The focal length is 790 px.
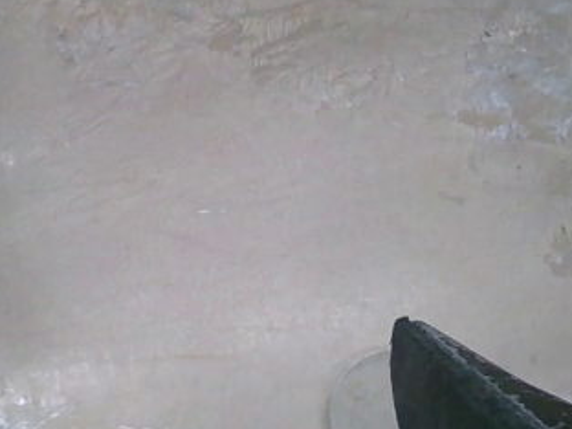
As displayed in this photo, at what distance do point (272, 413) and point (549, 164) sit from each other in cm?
18.1

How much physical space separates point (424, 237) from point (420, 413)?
10.14 inches

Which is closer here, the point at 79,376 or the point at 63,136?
the point at 79,376

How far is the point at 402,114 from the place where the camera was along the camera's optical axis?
1.305 feet

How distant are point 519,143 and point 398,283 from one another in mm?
94

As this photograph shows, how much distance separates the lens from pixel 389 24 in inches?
16.07

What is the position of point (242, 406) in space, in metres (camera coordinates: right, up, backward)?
(-0.020, -0.087, -0.359)

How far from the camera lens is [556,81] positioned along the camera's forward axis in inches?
16.13

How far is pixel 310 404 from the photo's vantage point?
1.188 ft

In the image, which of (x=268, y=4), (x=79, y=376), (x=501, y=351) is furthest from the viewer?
(x=268, y=4)

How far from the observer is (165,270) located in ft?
1.210

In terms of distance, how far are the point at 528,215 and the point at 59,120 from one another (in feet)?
0.764

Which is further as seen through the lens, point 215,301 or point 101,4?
point 101,4

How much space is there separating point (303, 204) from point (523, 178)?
0.355ft

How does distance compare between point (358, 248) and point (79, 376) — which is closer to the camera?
point (79, 376)

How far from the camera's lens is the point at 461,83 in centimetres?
40.4

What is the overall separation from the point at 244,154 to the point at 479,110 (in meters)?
0.119

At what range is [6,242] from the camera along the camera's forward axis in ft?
1.193

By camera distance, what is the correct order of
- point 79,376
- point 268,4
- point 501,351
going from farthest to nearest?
point 268,4 > point 501,351 > point 79,376

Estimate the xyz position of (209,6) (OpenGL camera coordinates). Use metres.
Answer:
(-0.040, 0.107, -0.401)

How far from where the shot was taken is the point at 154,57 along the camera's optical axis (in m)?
0.392

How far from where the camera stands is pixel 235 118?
38.9 centimetres

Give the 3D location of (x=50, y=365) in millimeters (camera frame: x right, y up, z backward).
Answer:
(-109, -70, -353)
